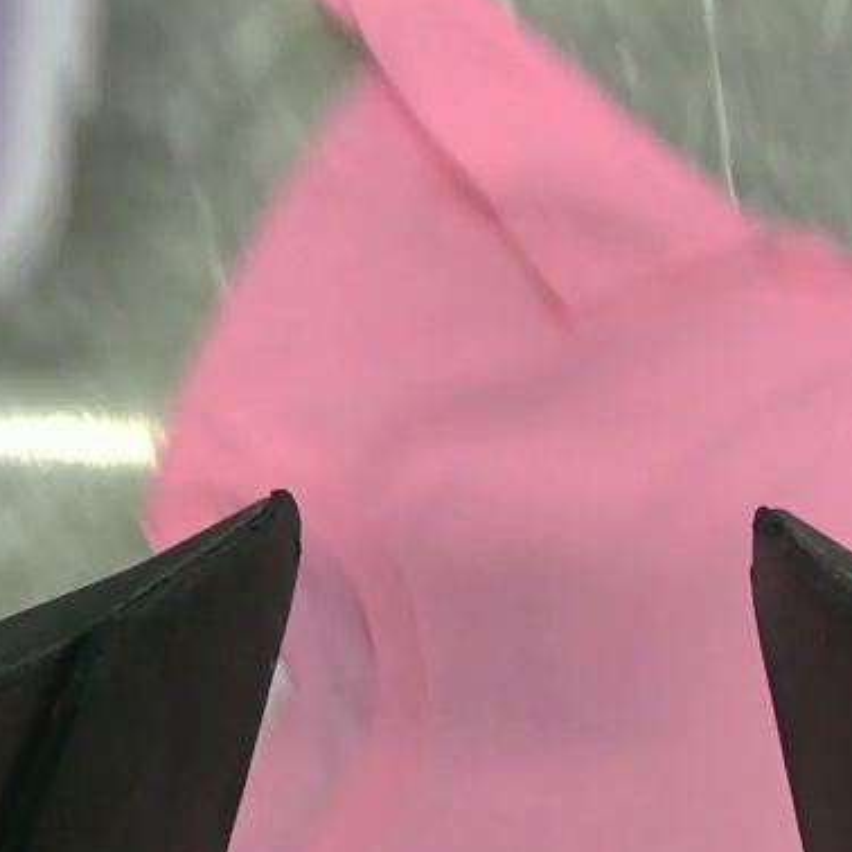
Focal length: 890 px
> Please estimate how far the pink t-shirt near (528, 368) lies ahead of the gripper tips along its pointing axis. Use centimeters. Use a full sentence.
The fingertips would come level with the pink t-shirt near (528, 368) after a forward move of 16.6 centimeters.
